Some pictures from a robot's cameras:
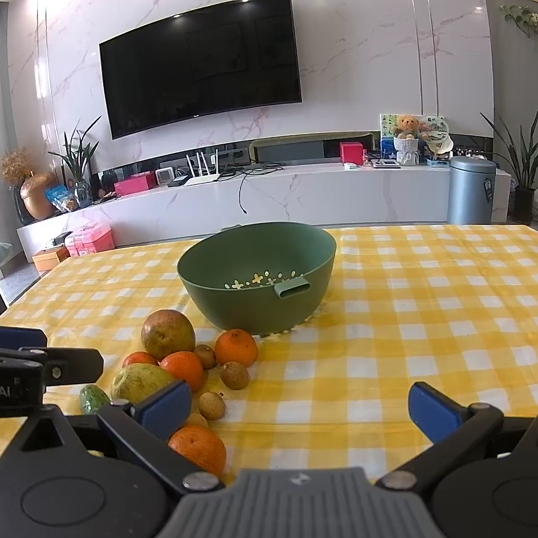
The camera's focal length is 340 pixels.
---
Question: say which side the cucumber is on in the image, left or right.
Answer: left

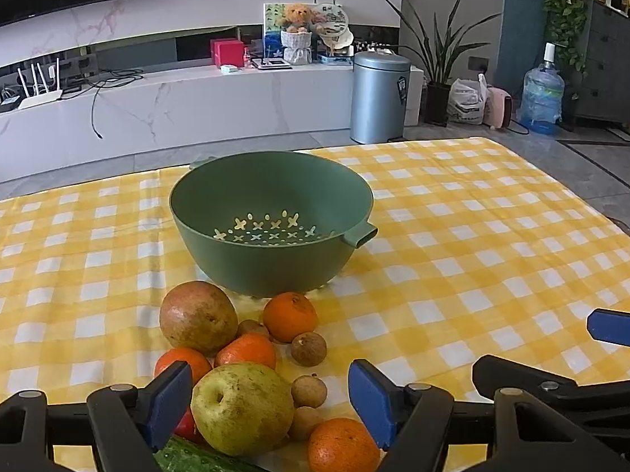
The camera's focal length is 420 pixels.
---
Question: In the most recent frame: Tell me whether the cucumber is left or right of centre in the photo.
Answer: left

